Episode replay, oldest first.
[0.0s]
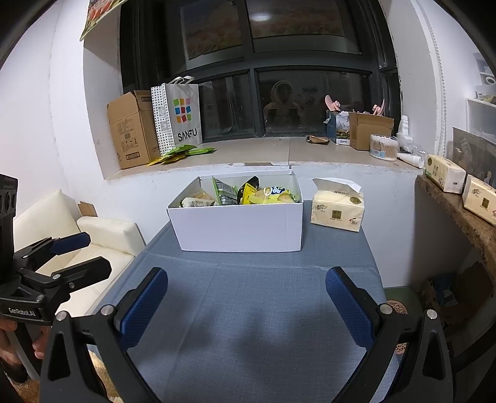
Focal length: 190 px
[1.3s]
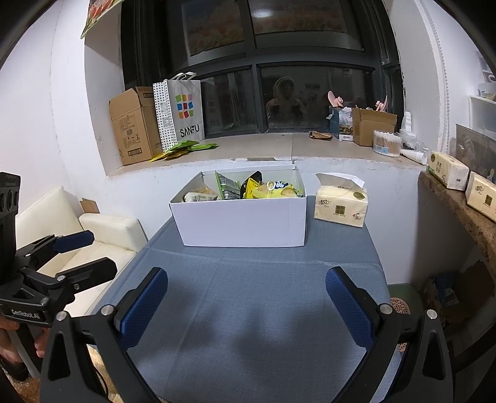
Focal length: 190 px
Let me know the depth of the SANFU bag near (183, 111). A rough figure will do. 90 centimetres
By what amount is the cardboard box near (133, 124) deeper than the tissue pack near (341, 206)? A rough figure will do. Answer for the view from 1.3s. 34 centimetres
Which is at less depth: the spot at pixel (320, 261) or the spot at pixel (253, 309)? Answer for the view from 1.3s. The spot at pixel (253, 309)
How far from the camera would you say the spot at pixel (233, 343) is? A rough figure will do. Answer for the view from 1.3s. 24 centimetres
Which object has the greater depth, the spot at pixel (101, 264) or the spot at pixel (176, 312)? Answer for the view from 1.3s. The spot at pixel (176, 312)
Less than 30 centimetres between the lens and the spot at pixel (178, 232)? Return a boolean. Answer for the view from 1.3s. False
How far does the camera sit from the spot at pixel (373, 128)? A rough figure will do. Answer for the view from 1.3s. 57 centimetres
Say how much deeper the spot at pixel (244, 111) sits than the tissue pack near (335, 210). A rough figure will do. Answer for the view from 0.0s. 59 centimetres
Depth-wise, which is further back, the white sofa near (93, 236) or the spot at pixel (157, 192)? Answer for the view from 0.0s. The white sofa near (93, 236)
